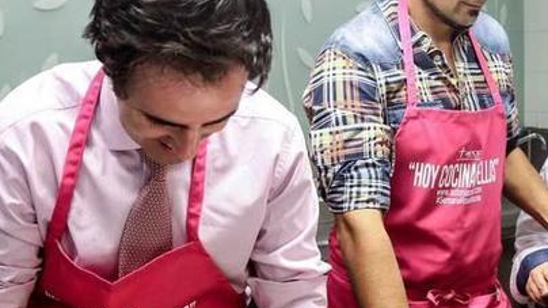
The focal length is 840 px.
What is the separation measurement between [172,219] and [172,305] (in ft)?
0.43

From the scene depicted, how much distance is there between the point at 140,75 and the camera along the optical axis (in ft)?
3.42

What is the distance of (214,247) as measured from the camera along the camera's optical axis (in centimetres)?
129

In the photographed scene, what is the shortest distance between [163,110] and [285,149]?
318 millimetres

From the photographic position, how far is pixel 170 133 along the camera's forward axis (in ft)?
3.59

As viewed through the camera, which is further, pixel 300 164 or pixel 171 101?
pixel 300 164

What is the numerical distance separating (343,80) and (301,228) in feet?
1.05

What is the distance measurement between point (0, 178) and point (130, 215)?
18 centimetres

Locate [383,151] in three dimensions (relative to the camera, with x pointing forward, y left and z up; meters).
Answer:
(1.52, -0.20, 0.01)

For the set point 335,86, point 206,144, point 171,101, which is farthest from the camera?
point 335,86

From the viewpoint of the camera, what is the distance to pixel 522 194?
1.82 meters

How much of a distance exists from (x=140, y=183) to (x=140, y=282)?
0.47ft

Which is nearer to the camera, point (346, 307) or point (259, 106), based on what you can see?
point (259, 106)

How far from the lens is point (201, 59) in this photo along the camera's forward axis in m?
1.01

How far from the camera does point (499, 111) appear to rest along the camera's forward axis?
1.70 m

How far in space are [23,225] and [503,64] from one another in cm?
106

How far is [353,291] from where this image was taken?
58.7 inches

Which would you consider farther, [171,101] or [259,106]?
[259,106]

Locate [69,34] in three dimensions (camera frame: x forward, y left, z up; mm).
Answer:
(2677, 613, 359)

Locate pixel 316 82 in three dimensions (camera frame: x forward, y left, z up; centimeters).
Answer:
(155, -8, 13)

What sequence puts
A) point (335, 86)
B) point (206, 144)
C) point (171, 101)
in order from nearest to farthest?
point (171, 101)
point (206, 144)
point (335, 86)

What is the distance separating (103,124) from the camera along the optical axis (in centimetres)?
124

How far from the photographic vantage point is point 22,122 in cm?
121
